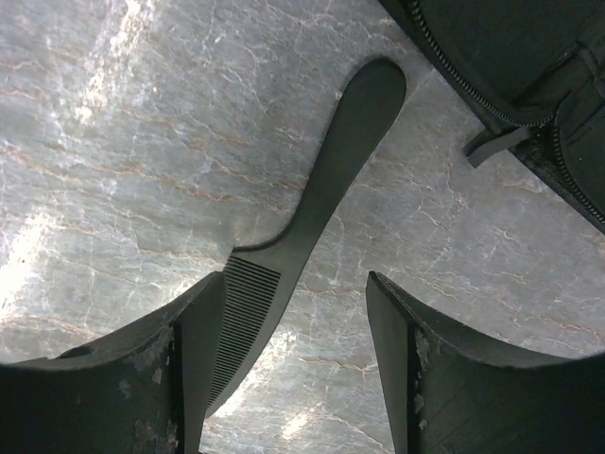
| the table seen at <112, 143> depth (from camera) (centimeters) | 13.4 |
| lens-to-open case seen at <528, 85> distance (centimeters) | 12.4 |
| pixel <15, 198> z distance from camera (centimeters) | 14.2 |
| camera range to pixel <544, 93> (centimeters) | 12.3 |
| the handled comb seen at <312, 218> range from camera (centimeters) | 15.5 |
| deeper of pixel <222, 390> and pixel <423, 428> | pixel <222, 390> |
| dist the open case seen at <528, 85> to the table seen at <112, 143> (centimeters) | 14.7 |
